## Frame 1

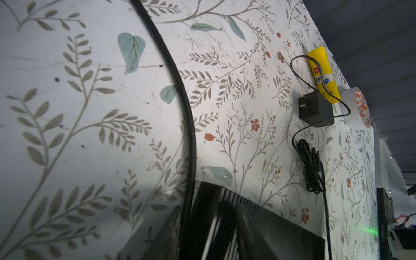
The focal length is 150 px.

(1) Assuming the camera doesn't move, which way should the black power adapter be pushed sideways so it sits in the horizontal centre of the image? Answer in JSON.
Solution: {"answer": "left"}
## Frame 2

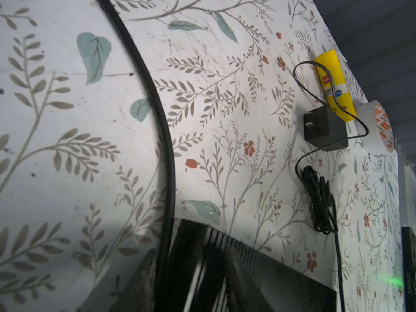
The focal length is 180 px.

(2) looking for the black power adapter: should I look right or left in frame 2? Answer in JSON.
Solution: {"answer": "right"}
